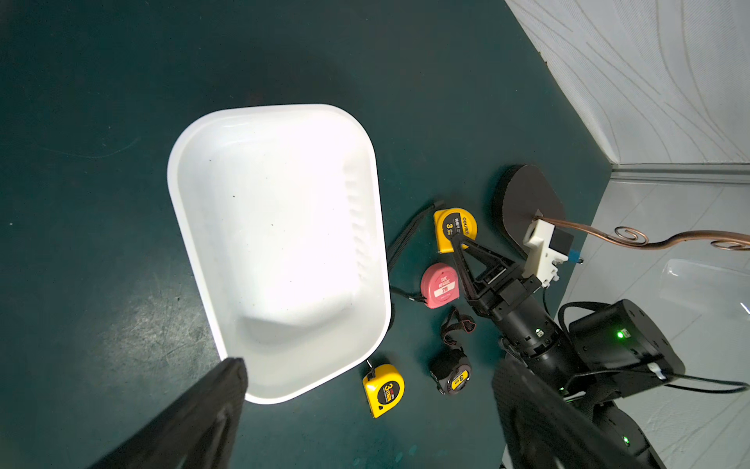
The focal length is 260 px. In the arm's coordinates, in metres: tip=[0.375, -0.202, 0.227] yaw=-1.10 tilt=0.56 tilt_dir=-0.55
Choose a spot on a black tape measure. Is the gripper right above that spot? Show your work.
Black tape measure: pixel (449, 365)
Spot straight below the gripper: (277, 243)
Error right in the picture ≈ 0.238 m
Error up in the picture ≈ -0.207 m
Picture right, in the arm's axes = (cos(yaw), sin(yaw)) = (cos(-1.10), sin(-1.10)) = (0.454, -0.891)
Picture up, in the arm's axes = (-sin(yaw), cos(yaw)) = (0.891, 0.454)
Move = error right * picture right + error up * picture up = 0.238 * (0.454, -0.891) + (-0.207) * (0.891, 0.454) = (-0.076, -0.306) m
New position = tip + move = (0.375, -0.202) + (-0.076, -0.306) = (0.299, -0.508) m
Distance to move = sqrt((-0.076)^2 + (-0.306)^2) = 0.315 m
Lined up (within 0.02 m)? 0.315 >= 0.02, so no
